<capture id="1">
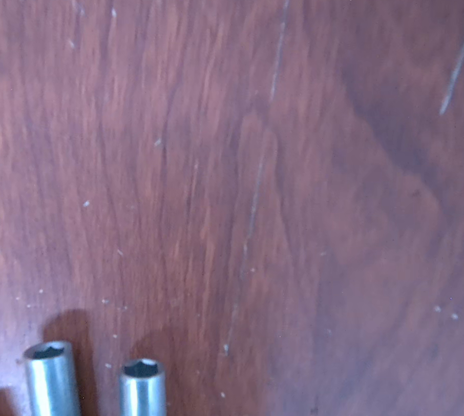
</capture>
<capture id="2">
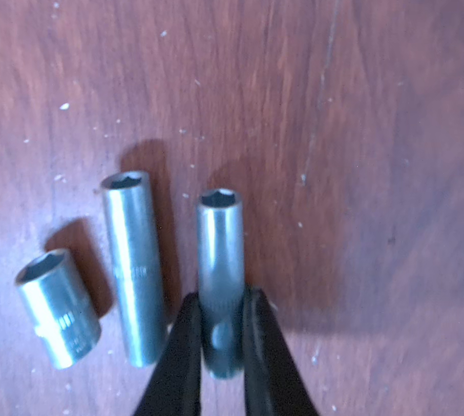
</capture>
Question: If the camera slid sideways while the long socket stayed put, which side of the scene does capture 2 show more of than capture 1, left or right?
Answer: left

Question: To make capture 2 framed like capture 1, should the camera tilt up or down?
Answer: up

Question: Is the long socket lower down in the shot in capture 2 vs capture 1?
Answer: no

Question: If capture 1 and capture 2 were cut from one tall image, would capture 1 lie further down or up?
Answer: up

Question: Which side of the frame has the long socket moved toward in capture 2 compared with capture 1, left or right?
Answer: right

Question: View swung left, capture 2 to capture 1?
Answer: no

